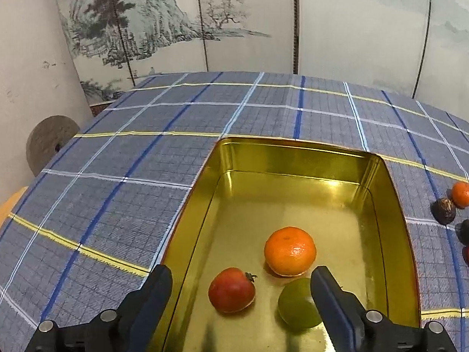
Q1. Given a 1.5 cm finger opening, is the small red tomato at (231, 291) too wide? Format: JSON
A1. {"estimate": true}

Q2. In the image, to move the green fruit at (297, 308) to the orange fruit at (288, 248), is the direction down or up? Format: JSON
A2. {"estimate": "up"}

Q3. what move in the camera's directions, left/right, up/down and forward/back, gets the small red tomato at (231, 291) to where the orange fruit at (288, 248) is? Give it in centimeters. Use signs: + is right and up and forward. Format: JSON
A3. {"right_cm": 4.2, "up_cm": 2.8, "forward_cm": 1.3}

